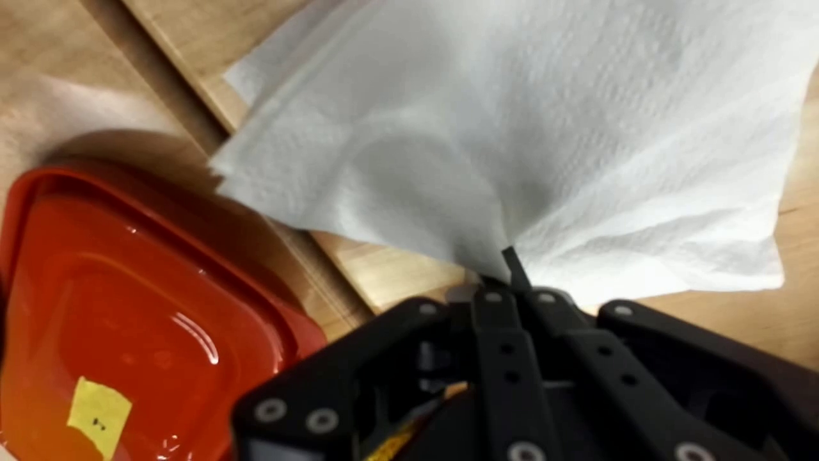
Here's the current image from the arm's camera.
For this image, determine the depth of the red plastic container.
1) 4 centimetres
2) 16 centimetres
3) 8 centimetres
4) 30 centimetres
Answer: 2
